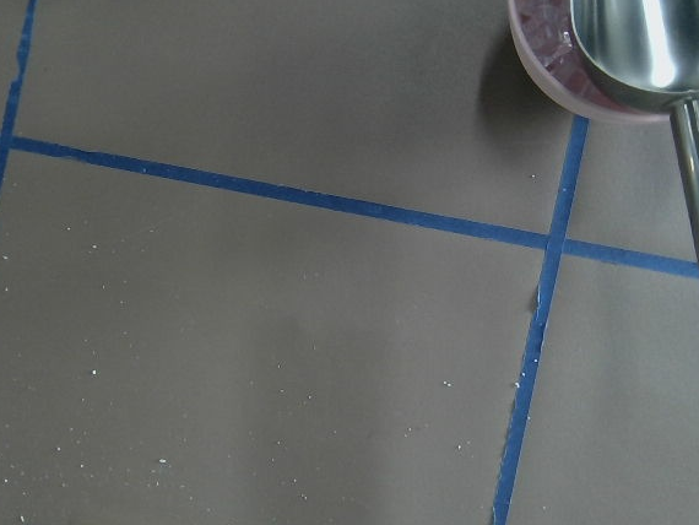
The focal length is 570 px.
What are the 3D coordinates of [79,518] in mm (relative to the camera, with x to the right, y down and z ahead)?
(-194, 183, 399)

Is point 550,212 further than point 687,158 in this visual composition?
Yes

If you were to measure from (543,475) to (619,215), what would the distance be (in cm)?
17.4

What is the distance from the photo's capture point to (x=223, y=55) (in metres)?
0.400

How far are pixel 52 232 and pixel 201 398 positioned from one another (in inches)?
6.45

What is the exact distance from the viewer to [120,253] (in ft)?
1.324

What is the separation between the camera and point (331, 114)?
15.36 inches

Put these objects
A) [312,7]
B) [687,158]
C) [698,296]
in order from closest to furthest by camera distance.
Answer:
[687,158]
[698,296]
[312,7]

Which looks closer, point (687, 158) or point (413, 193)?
point (687, 158)

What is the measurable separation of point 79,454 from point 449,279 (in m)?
0.291

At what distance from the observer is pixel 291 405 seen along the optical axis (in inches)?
15.21

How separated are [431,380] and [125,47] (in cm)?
32.0

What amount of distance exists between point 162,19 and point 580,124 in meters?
0.299

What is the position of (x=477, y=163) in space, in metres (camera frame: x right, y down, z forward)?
(0.085, -0.065, 0.378)

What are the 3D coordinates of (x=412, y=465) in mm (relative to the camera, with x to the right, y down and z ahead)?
(42, 135, 376)

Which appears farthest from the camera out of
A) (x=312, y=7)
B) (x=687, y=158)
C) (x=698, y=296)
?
(x=312, y=7)

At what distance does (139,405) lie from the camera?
1.306 feet

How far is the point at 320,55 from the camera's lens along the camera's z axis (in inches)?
15.45

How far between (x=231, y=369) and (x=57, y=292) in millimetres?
142

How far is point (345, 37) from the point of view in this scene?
39.1cm

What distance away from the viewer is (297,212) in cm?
39.1

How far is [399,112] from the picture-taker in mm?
385

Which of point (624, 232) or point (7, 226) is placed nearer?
point (624, 232)
